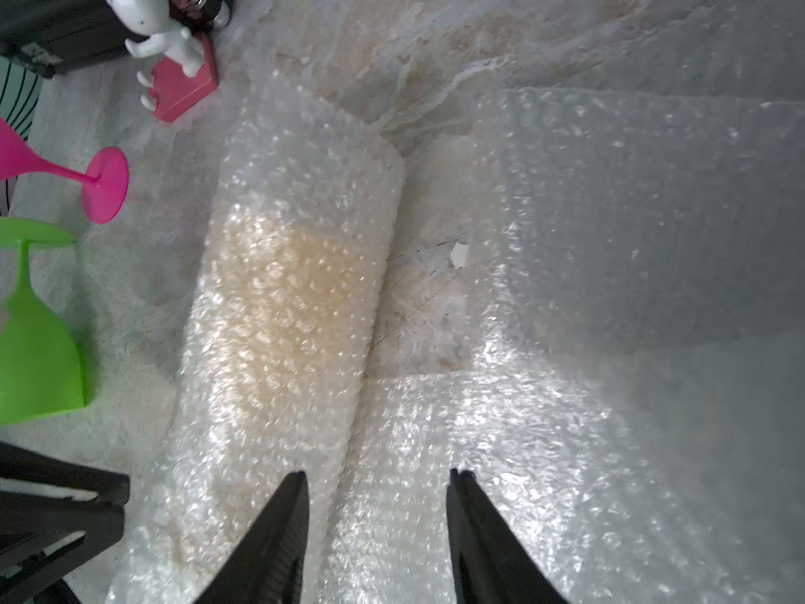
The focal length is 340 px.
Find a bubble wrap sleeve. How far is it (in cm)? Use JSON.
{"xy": [306, 202], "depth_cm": 15.4}
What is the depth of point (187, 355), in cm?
15.6
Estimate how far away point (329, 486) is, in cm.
19.6
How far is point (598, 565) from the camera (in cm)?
16.0
